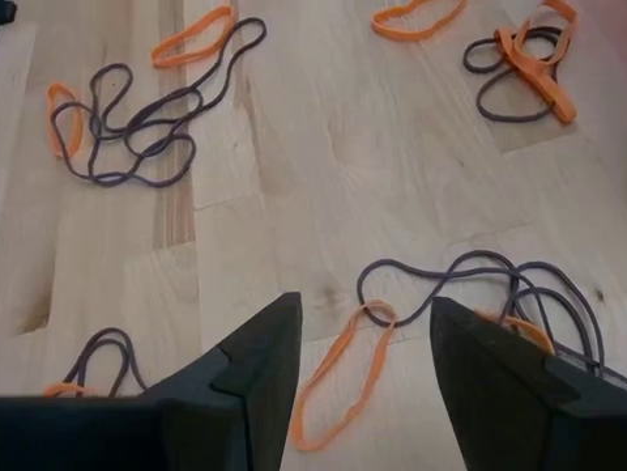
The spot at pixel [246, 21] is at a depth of 33 cm.
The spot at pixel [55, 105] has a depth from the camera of 33 cm.
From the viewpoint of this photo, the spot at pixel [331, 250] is 23 cm away.
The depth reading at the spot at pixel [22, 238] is 28 cm.
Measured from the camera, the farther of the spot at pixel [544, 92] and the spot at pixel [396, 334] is the spot at pixel [544, 92].
